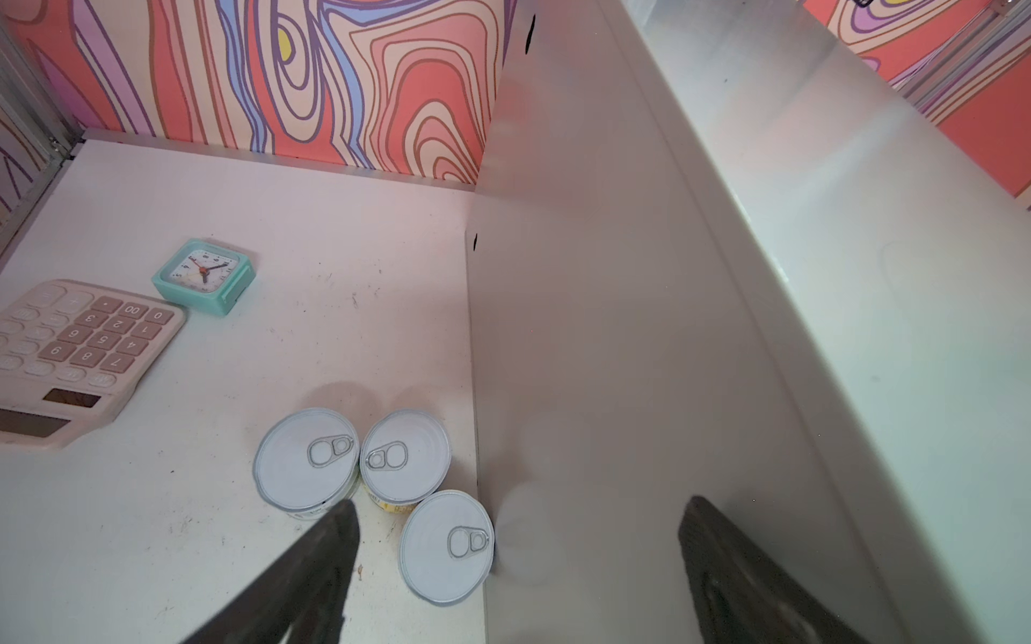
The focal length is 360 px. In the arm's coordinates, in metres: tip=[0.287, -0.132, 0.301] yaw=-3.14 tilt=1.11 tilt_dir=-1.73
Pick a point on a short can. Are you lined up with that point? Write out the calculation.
Short can: pixel (446, 547)
Where the gripper would land if it went straight down: (419, 568)
Error right in the picture ≈ 0.019 m
Error up in the picture ≈ 0.013 m
Picture right, in the arm's axes = (cos(yaw), sin(yaw)) = (cos(-3.14), sin(-3.14)) = (-1.000, -0.002)
Picture up, in the arm's axes = (-sin(yaw), cos(yaw)) = (0.002, -1.000)
Move = error right × picture right + error up × picture up = 0.019 × (-1.000, -0.002) + 0.013 × (0.002, -1.000) = (-0.019, -0.013) m
New position = tip + move = (0.287, -0.132) + (-0.019, -0.013) = (0.268, -0.145) m
Length of the move = √((-0.019)² + (-0.013)²) = 0.023 m
Lined up (within 0.02 m)? 0.023 ≥ 0.02, so no
